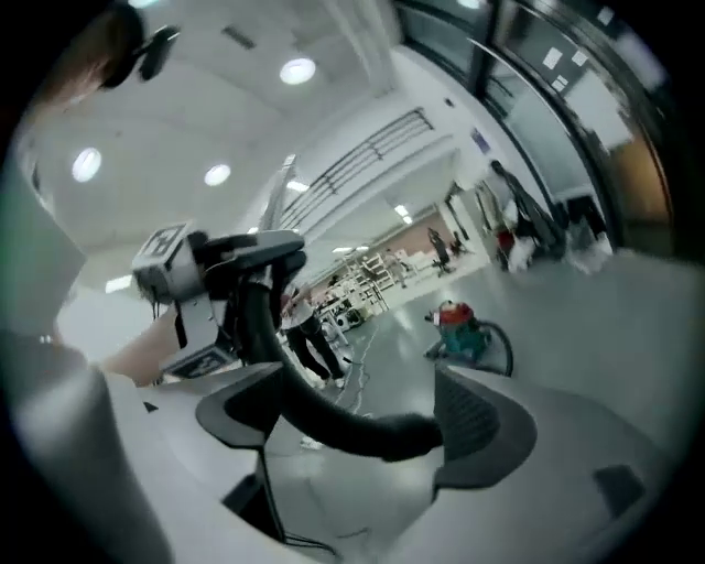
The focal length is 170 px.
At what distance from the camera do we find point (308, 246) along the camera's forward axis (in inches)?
168.52

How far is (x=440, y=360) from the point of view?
4.367ft
